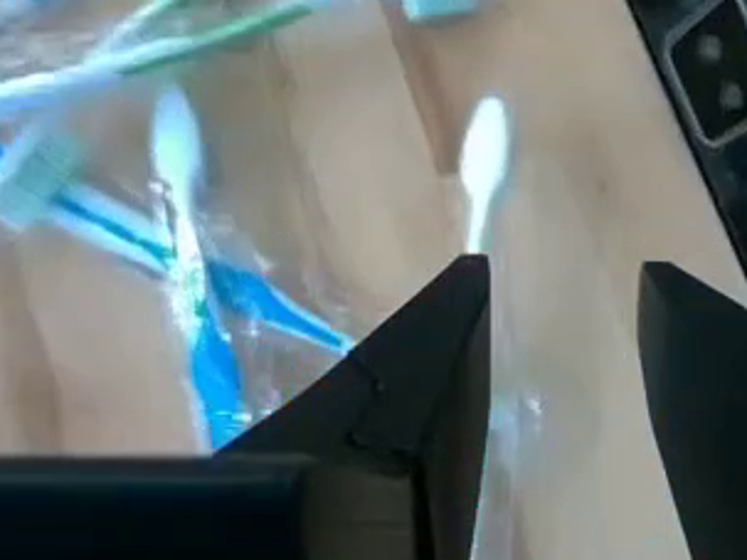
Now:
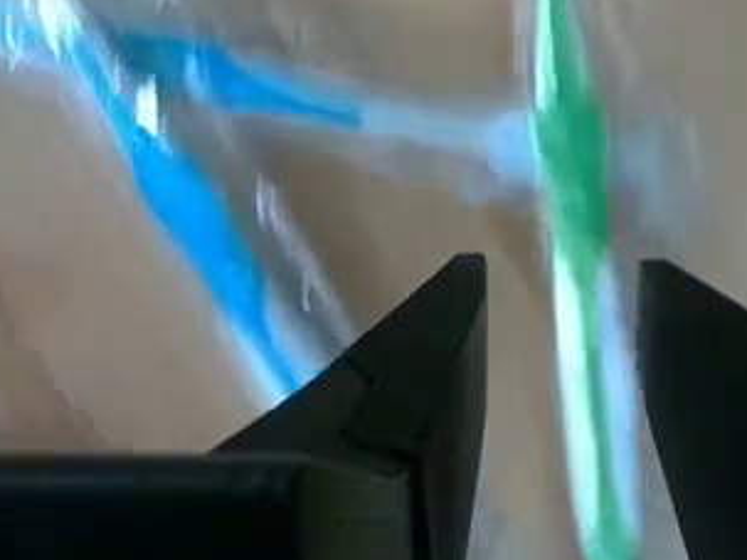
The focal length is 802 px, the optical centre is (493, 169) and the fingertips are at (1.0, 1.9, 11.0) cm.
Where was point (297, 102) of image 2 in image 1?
[304, 323]
